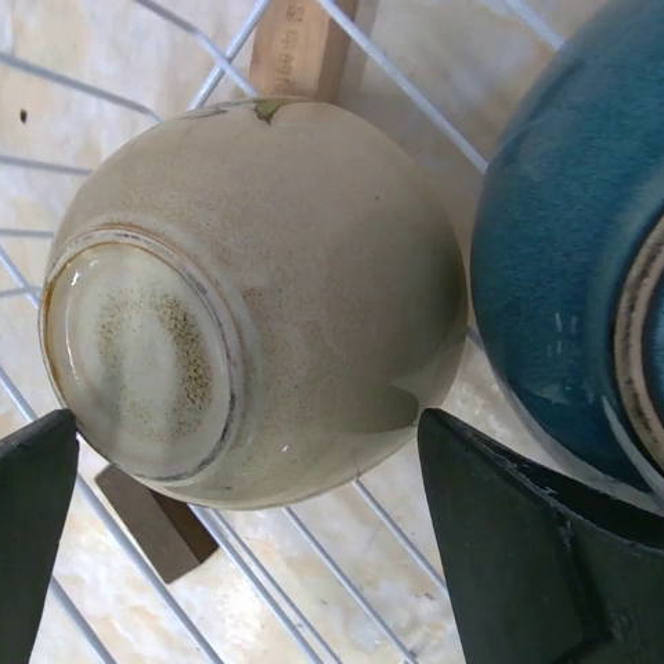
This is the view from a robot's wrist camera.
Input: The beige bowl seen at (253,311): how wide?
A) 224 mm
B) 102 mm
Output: B
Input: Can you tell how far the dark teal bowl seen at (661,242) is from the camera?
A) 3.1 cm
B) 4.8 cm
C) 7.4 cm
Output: C
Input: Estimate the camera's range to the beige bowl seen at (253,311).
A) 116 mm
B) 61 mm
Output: A
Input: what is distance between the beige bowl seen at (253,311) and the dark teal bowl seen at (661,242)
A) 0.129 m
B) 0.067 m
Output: B
